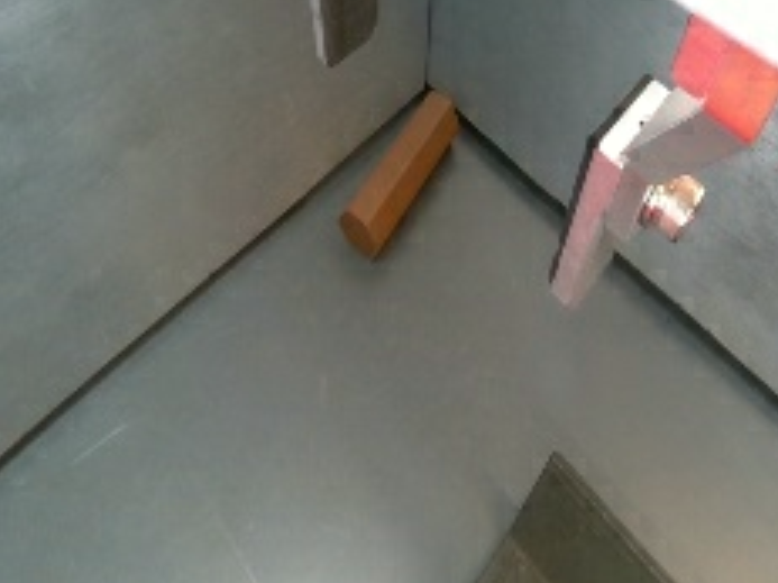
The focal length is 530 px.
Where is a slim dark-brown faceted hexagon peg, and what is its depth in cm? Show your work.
Location: (405, 173)
Opposite edges: (381, 160), (423, 188)
Span in pixels = sqrt((423 - 381)^2 + (188 - 160)^2) = 50 px
Physical span ≈ 3.2 cm
Distance from the camera = focal length * physical span / span in pixels = 530 * 3.2 / 50 = 33.9 cm
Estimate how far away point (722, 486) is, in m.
0.278
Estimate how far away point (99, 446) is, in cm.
28.8
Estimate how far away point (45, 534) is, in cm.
26.7
